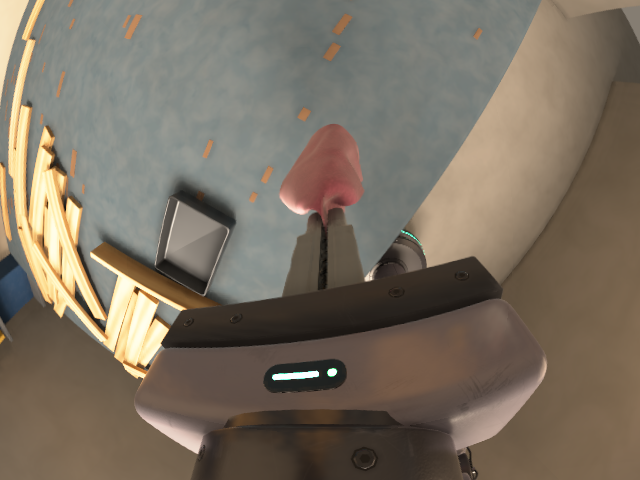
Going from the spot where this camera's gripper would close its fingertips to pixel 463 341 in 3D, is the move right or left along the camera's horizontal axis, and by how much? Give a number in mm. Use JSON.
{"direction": "right", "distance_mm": 25}

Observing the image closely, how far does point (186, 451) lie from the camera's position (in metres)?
1.10

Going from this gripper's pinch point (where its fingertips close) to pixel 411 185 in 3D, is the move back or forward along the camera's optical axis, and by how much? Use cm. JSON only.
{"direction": "forward", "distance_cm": 29.4}

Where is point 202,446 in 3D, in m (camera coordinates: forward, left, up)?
(0.033, 0.024, -0.042)

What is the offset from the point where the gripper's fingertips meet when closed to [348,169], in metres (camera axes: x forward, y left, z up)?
(0.003, -0.016, 0.044)

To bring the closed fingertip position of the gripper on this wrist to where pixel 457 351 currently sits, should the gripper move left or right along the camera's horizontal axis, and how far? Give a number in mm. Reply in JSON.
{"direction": "right", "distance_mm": 22}

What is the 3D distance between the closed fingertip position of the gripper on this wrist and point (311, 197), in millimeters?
33

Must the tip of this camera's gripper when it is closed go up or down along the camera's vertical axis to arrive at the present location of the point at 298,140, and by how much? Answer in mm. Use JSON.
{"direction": "up", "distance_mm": 181}

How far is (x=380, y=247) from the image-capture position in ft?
1.79

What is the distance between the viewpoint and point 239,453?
2.8 cm

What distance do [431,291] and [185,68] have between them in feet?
1.91

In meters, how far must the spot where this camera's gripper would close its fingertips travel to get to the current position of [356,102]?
0.34

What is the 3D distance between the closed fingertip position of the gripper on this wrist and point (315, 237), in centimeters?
4.6

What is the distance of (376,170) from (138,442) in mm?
2107

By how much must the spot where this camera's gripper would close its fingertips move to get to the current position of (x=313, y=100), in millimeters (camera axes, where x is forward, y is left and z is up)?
(229, 19, 252)

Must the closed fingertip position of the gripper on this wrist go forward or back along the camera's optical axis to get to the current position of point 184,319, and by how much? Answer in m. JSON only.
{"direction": "back", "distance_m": 0.107}

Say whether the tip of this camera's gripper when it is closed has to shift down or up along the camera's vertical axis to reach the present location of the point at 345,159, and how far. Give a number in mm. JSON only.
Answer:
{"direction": "up", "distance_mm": 55}

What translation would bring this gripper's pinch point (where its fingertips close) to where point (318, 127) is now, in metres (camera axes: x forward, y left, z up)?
(0.252, 0.010, 0.204)

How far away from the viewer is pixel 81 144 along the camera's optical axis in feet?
1.42

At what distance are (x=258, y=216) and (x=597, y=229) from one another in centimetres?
192.6
